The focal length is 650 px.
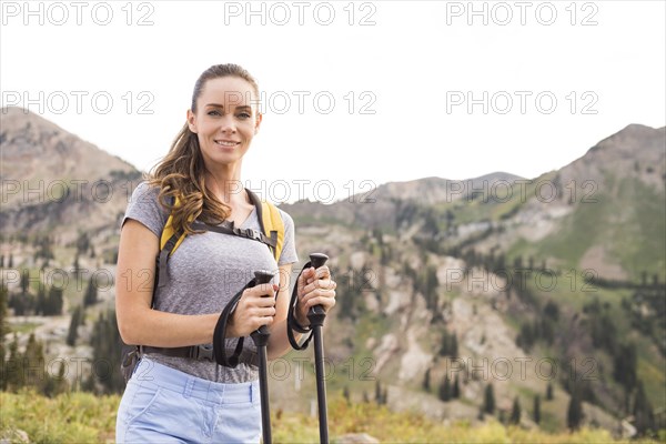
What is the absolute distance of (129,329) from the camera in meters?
2.58

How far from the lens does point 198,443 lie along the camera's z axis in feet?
8.71

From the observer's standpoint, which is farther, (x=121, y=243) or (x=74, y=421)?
(x=74, y=421)

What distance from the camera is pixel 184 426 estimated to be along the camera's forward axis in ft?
8.59

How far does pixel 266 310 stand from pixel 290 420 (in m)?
11.1

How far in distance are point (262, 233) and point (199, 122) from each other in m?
0.59

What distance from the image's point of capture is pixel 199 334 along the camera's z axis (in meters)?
2.53

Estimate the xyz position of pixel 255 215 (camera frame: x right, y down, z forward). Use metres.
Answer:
(-0.37, -0.03, 3.07)

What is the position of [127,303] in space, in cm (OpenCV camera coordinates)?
(-82, 32, 257)

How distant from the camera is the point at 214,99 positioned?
2.98 metres

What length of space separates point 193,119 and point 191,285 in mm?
845

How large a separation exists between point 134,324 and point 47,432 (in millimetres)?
6769

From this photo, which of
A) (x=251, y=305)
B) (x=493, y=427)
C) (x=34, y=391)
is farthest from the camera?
(x=493, y=427)

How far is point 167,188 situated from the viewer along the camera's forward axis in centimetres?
268

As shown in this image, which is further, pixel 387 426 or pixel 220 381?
pixel 387 426

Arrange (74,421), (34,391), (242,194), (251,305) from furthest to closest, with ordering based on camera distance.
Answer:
(34,391) > (74,421) > (242,194) > (251,305)

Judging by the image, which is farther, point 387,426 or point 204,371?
point 387,426

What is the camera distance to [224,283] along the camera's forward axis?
8.95 ft

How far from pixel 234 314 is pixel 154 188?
2.13ft

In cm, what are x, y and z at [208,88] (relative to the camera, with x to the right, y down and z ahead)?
(-58, -62, 299)

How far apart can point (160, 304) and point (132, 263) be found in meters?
0.23

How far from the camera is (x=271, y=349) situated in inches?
122

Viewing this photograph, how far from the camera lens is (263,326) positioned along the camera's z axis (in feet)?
8.54
